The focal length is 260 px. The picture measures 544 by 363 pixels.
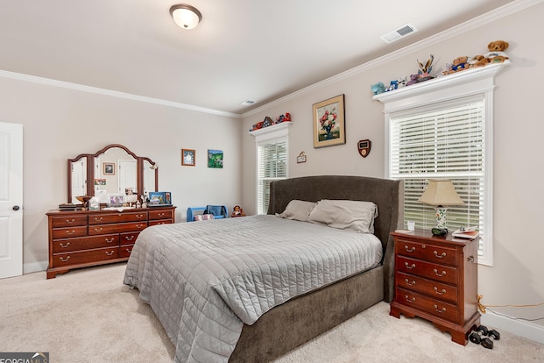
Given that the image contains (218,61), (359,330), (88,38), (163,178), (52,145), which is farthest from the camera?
(163,178)

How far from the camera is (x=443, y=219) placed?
2222 millimetres

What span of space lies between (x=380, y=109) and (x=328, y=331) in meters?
2.40

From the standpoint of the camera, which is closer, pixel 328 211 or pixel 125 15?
pixel 125 15

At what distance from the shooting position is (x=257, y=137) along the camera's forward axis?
4997mm

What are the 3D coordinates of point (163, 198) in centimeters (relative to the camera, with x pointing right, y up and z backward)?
(-178, -28, -431)

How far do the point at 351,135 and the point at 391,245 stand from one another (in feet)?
4.85

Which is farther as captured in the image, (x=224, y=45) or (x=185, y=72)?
(x=185, y=72)

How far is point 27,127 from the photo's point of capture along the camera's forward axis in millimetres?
3551

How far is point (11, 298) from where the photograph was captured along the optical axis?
271 cm

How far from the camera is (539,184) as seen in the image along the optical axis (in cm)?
202

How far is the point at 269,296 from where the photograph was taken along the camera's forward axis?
1.66 metres

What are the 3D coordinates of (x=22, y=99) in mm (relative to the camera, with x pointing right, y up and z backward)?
(-3311, 1085, -3515)

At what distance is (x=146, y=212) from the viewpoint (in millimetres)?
3953

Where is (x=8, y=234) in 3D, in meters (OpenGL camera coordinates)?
(-3.38, -0.68, -3.38)

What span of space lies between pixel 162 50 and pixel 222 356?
113 inches

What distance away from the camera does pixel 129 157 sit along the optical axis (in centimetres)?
424

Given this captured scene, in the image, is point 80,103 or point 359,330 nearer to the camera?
point 359,330

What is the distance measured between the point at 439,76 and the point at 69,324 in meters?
3.94

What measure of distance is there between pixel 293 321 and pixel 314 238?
2.28ft

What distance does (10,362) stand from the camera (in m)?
1.76

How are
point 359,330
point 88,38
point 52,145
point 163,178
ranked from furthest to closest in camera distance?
1. point 163,178
2. point 52,145
3. point 88,38
4. point 359,330

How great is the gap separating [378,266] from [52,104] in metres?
4.67
